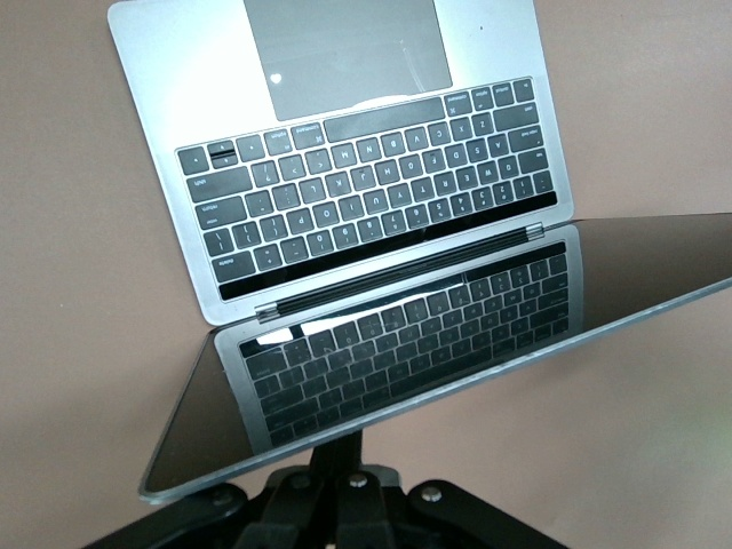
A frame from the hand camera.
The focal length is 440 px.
Estimate the real-world distance between the spot at 413,247 and the spot at 395,221. Reply in plain English.
=> Best guess: 2.4 cm.
Estimate the real-world distance between the spot at 689,255 and the spot at 47,177. Reply in plain English.
=> Best guess: 35.5 cm.
Estimate the real-world distance between the spot at 396,97 and the spot at 185,511. Reply in plain English.
=> Best guess: 29.4 cm.
